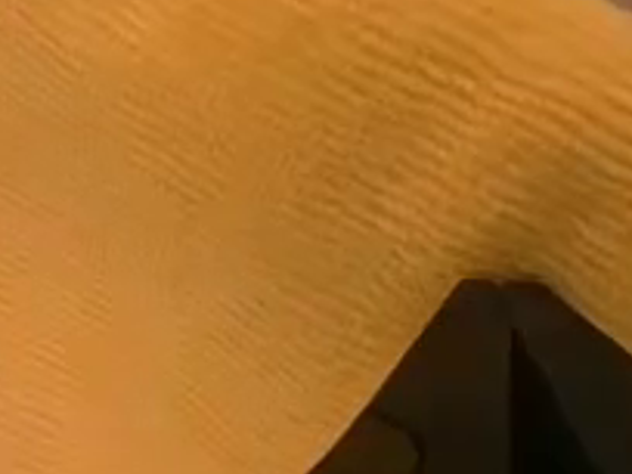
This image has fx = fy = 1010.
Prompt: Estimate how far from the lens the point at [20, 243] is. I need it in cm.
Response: 14.6 cm

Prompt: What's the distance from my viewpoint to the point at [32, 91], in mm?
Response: 136 mm

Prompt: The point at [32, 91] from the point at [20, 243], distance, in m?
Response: 0.023 m

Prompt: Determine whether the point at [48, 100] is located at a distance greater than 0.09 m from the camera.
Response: yes

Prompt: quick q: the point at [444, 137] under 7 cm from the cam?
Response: no

